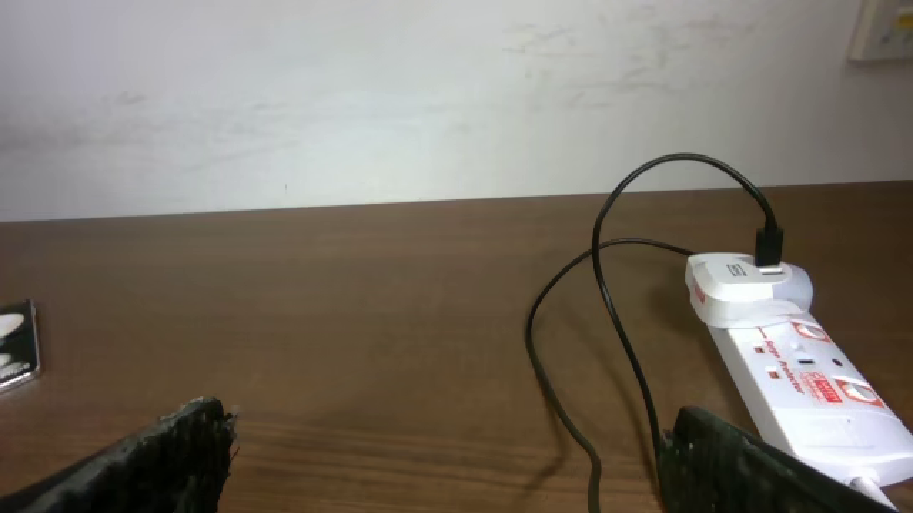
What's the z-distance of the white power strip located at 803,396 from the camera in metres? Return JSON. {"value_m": 0.265}
